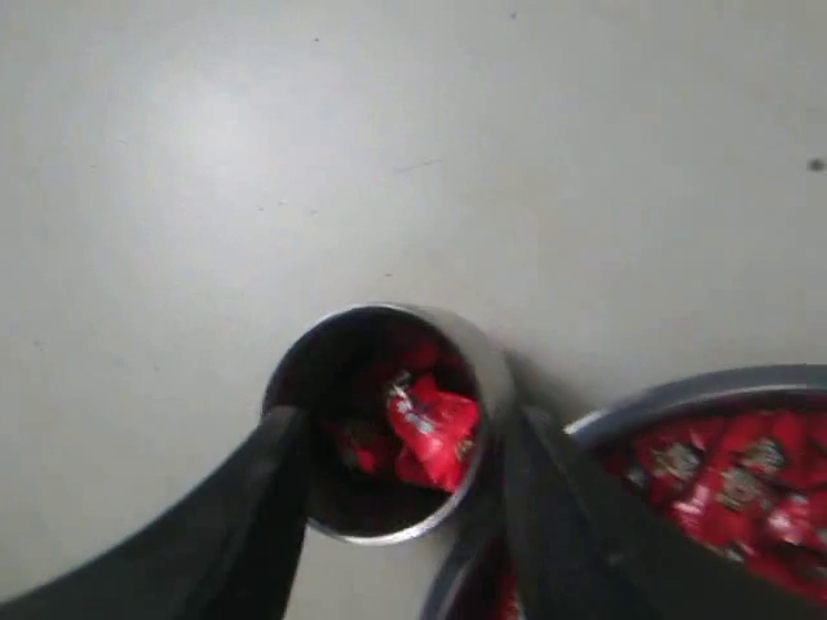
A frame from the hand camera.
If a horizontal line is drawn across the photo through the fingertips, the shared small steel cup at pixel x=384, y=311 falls above it.
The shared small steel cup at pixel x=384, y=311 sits 6.5 centimeters from the gripper's fingertips.
